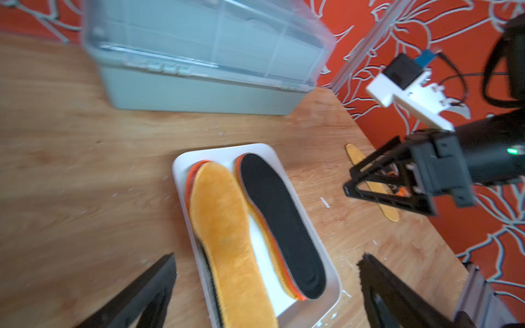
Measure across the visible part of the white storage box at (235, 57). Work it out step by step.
Physical size ≈ 39.0 cm
Edges: (91, 57), (328, 57)
Size in pixels = 328 − 91 = 237 px
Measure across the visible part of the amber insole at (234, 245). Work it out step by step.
Physical size ≈ 6.0 cm
Edges: (206, 253), (250, 241)
Size in pixels = √((250 − 206)² + (253 − 241)²) = 46 px
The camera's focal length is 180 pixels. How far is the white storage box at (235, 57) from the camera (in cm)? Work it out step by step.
Distance from the camera = focal length × physical size ÷ size in pixels = 180 × 39.0 ÷ 237 = 29.6 cm
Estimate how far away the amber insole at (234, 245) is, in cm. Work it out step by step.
Distance from the camera = focal length × physical size ÷ size in pixels = 180 × 6.0 ÷ 46 = 23.5 cm
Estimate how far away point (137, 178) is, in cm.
26.5
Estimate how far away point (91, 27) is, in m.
0.207
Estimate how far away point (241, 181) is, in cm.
30.6
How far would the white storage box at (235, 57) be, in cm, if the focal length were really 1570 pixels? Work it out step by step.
Distance from the camera = focal length × physical size ÷ size in pixels = 1570 × 39.0 ÷ 237 = 258.4 cm
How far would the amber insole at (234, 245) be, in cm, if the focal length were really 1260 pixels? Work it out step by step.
Distance from the camera = focal length × physical size ÷ size in pixels = 1260 × 6.0 ÷ 46 = 164.3 cm
